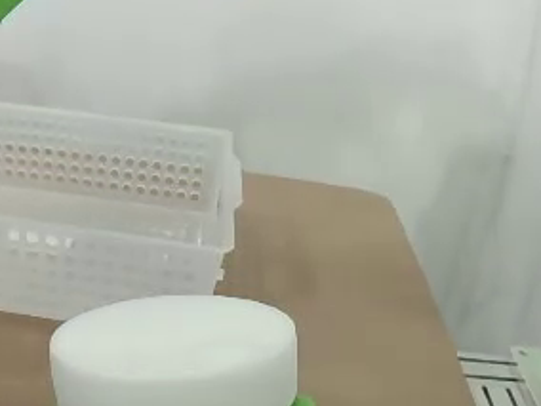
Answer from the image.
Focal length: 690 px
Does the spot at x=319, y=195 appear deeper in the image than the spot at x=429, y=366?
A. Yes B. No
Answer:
A
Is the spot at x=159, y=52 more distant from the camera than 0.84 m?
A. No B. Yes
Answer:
B
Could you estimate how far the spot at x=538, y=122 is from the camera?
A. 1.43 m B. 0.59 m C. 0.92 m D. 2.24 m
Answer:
A
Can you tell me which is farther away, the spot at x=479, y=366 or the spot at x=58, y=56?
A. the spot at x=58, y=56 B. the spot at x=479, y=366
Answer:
A
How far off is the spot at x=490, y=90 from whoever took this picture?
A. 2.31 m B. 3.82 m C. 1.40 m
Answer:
C
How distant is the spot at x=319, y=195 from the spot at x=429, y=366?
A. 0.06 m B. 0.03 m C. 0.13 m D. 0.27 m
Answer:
D
